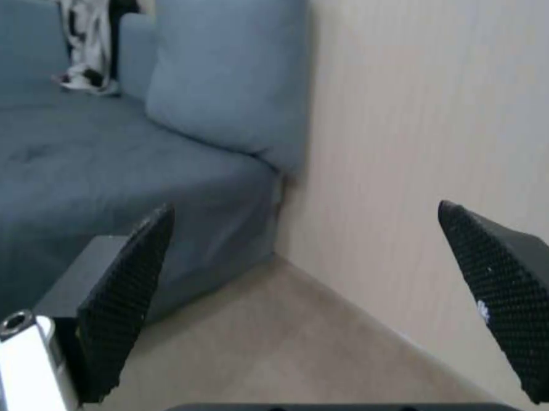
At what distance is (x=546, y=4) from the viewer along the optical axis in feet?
1.75

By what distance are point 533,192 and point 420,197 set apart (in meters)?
0.22

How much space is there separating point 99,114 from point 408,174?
1.02 m

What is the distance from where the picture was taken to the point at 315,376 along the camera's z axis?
0.69 metres

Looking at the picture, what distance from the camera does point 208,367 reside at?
66.4 cm

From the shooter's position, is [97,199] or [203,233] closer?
[97,199]

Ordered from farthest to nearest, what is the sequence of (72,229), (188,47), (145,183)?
(188,47) > (145,183) > (72,229)

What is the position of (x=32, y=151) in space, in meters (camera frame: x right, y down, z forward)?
(-0.533, -0.090, 0.663)

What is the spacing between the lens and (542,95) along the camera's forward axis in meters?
0.56

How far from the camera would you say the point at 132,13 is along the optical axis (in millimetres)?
1402

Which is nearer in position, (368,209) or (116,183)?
(116,183)

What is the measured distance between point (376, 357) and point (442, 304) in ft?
0.65

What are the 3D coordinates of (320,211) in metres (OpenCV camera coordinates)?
(0.146, 0.014, 0.952)

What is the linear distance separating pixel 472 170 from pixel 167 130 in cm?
89.7

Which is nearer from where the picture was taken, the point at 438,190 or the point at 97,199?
the point at 97,199

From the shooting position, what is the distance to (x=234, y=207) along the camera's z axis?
83.7cm

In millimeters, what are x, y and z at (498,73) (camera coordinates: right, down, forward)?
(454, -201, 595)

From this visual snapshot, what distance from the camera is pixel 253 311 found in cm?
84.4

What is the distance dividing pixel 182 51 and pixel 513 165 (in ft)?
3.09

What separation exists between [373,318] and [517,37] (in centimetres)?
62.8

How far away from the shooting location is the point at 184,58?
0.99 m

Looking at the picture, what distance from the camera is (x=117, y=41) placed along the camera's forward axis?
138.1cm

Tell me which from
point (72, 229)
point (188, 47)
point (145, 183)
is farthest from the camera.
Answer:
point (188, 47)
